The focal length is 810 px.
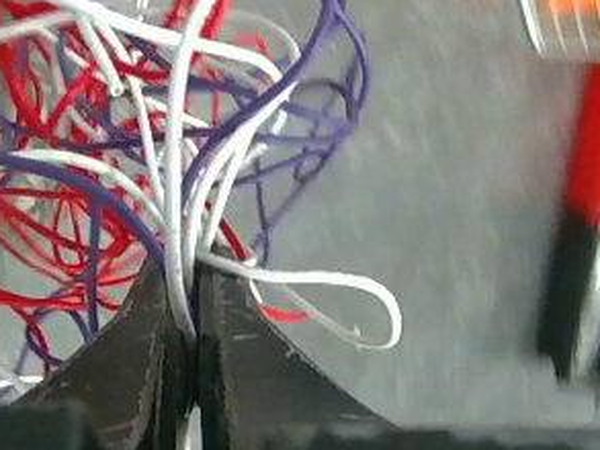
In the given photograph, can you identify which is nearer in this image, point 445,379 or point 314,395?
point 314,395

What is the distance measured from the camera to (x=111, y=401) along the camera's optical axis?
0.258ft

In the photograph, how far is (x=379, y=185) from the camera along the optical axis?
0.400 meters

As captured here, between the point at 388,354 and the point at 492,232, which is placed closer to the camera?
the point at 388,354

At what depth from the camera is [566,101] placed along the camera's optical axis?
59.3 cm

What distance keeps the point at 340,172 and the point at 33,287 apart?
0.168 meters

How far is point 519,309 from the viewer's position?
1.941 feet

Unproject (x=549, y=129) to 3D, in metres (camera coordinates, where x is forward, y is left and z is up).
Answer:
(0.576, -0.171, 0.067)

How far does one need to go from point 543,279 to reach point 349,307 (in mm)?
272

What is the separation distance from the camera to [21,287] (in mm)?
237

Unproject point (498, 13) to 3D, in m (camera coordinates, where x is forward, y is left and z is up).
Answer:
(0.475, -0.115, 0.124)

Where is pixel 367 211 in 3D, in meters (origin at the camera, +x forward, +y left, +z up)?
(0.395, -0.032, 0.007)

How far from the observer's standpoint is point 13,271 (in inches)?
9.17

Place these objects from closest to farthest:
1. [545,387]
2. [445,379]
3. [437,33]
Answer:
[437,33] → [445,379] → [545,387]

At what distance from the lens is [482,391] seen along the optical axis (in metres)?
0.565

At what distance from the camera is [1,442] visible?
0.040m

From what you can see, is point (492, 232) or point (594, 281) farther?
point (594, 281)

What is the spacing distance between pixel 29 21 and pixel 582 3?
0.371 m

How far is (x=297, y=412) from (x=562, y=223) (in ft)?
1.918

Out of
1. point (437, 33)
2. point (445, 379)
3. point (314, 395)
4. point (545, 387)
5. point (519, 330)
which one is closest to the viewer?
point (314, 395)

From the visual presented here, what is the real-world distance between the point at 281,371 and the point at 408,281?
361 millimetres

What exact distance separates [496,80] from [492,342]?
0.180m

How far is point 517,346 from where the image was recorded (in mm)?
602
